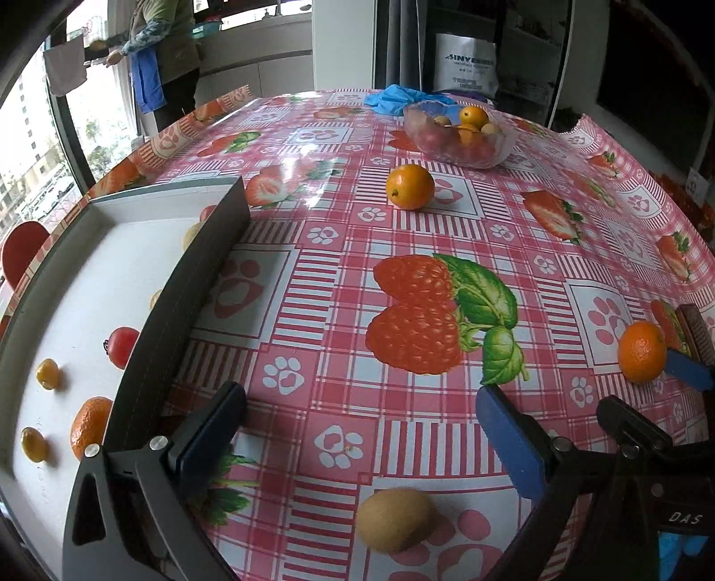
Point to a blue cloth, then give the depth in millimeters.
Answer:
(393,96), 357 millimeters

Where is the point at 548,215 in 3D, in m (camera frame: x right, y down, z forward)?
(0.172, -0.082, 0.200)

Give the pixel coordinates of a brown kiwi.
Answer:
(395, 518)

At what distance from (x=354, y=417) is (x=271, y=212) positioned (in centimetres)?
15.6

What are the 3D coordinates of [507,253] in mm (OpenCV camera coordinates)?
(100, -35, 167)

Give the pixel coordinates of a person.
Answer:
[165, 49]

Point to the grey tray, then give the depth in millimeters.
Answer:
(178, 295), 114 millimeters

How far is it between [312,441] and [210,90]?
5.323 ft

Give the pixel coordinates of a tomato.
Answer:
[123,346]

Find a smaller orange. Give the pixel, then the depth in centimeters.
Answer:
(410, 186), 16.9 centimeters

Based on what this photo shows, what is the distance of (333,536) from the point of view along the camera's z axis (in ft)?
0.25

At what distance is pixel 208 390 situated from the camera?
111 millimetres

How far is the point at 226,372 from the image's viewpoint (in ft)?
0.38

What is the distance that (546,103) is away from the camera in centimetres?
104.8

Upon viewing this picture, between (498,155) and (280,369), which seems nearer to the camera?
(280,369)

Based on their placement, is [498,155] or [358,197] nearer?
[358,197]

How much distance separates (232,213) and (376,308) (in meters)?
0.11

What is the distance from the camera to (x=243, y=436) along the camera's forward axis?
10.0cm

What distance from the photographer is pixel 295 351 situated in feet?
0.41

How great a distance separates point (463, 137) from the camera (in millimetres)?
200

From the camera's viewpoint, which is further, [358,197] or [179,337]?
[358,197]

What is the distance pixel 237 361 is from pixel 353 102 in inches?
19.27

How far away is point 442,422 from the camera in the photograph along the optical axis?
10.5cm
